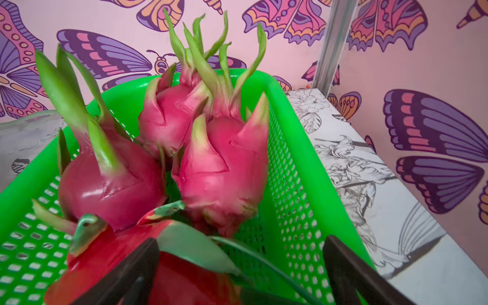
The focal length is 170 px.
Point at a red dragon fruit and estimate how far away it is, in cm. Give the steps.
Position in the image: (221, 174)
Edge pixels: (191, 130), (268, 132)
Size in the image = √((268 - 191)² + (132 - 130)²) = 77 px
Actual size ≈ 7.9 cm
Depth = focal length · actual size / size in the image = 170 · 7.9 / 77 = 17.4 cm
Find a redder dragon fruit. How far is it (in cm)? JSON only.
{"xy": [173, 105], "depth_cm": 22.1}
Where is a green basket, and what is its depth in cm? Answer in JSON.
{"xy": [302, 214], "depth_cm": 14.8}
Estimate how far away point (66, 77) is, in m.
0.15
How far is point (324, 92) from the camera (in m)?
0.45
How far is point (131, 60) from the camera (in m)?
0.38
